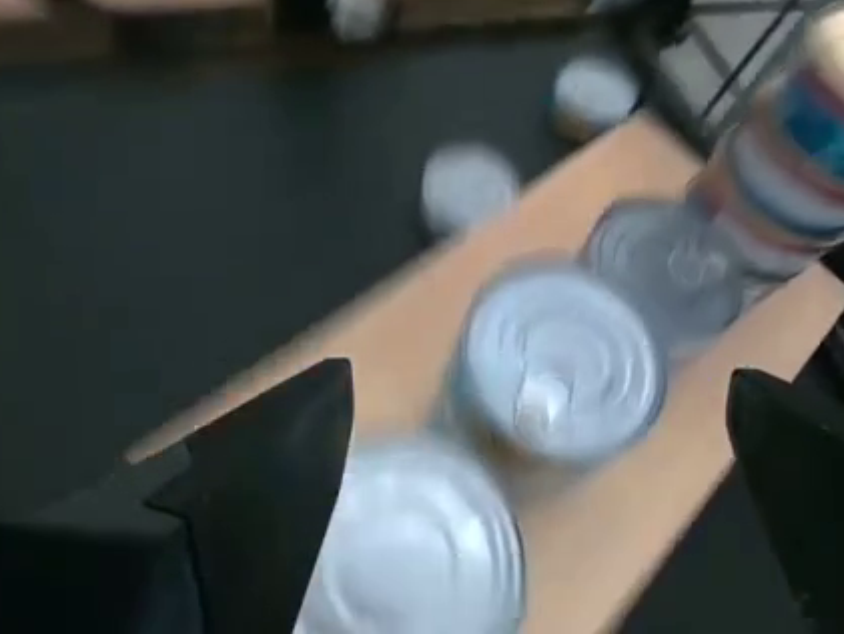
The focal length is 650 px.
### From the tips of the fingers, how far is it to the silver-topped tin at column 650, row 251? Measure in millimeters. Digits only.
238

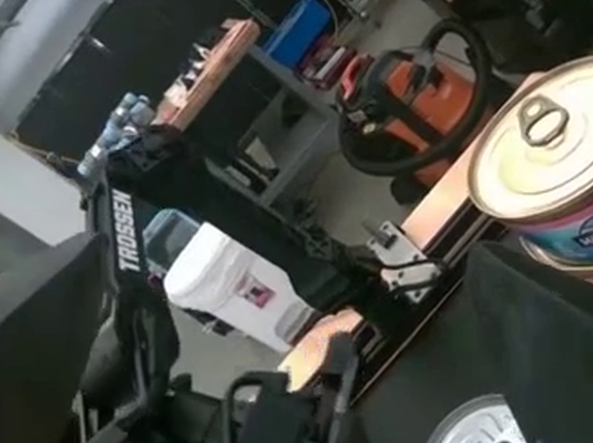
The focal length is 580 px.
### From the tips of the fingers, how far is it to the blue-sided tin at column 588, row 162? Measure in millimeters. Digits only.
175

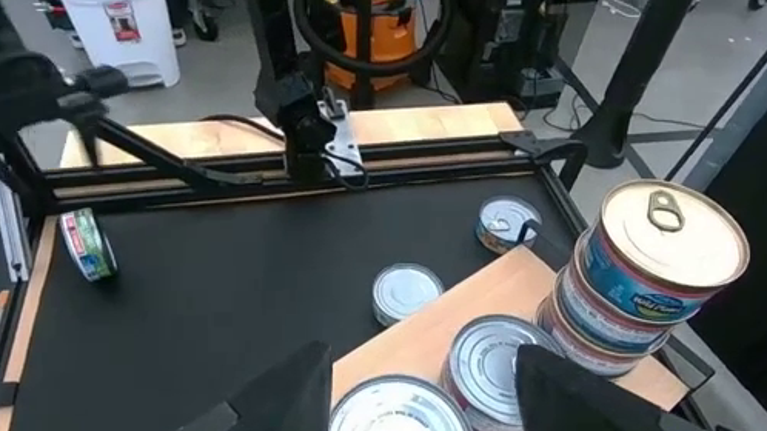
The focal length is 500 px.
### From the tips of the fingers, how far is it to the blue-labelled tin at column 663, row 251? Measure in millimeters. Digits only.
240

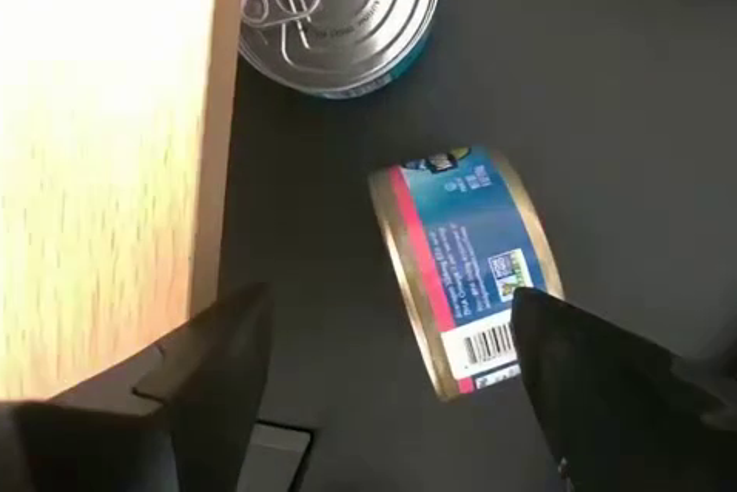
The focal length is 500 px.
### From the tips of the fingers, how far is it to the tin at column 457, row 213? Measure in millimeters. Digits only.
41

